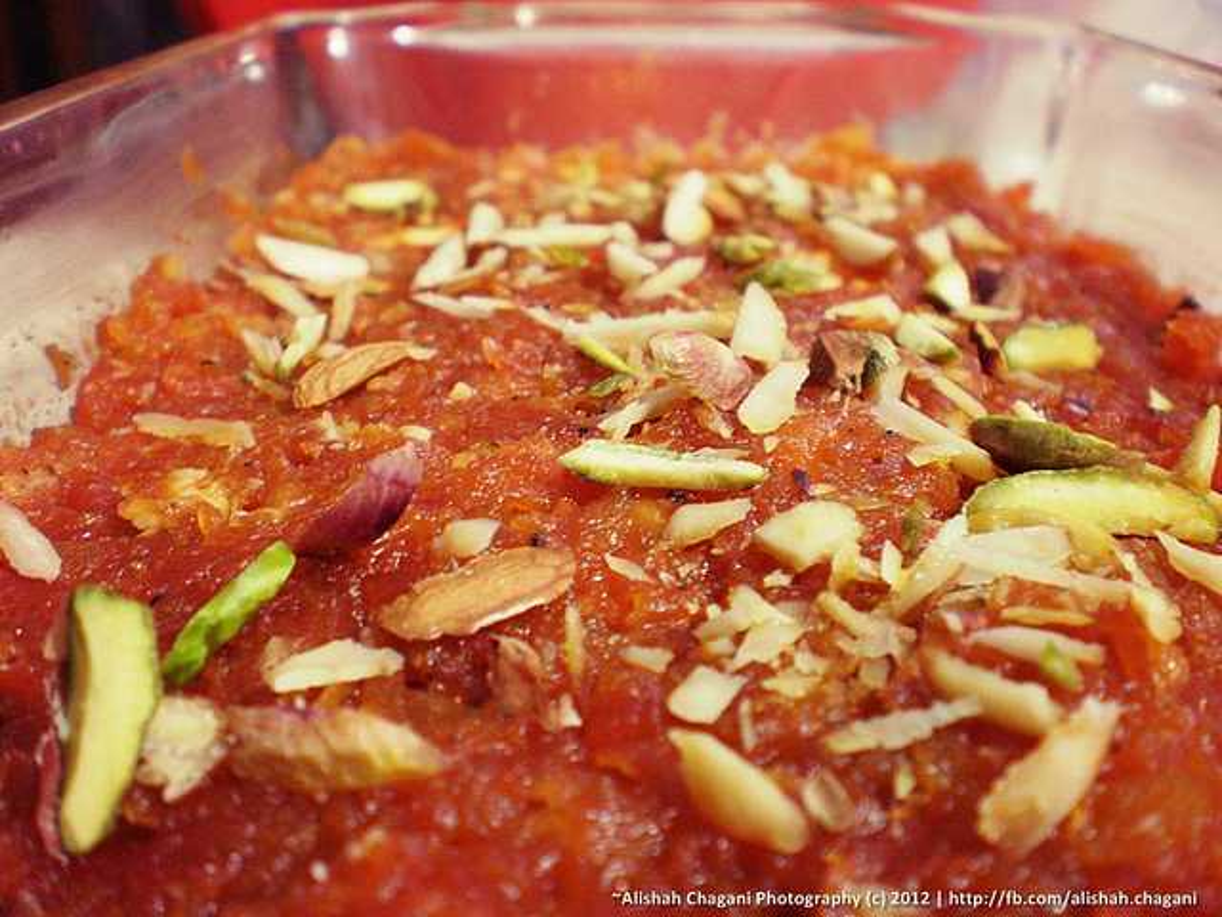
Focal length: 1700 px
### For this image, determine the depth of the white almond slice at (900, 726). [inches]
The distance between the lens and the white almond slice at (900, 726) is 5.0 inches.

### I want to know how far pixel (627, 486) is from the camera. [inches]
Pixel (627, 486) appears at a camera distance of 5.8 inches.

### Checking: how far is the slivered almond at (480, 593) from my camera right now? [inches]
The slivered almond at (480, 593) appears at a camera distance of 5.3 inches.

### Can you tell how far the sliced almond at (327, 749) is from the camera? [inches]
The z-distance from the camera to the sliced almond at (327, 749) is 4.9 inches.

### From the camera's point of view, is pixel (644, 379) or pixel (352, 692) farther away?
Of pixel (352, 692) and pixel (644, 379), the more distant from the viewpoint is pixel (644, 379).

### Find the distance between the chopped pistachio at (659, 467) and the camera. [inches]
The chopped pistachio at (659, 467) sits 5.7 inches from the camera.

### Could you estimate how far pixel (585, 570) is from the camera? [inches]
The camera sees pixel (585, 570) at a depth of 5.5 inches.

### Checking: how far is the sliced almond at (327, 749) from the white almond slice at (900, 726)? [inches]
Straight-line distance, the sliced almond at (327, 749) to the white almond slice at (900, 726): 1.7 inches.

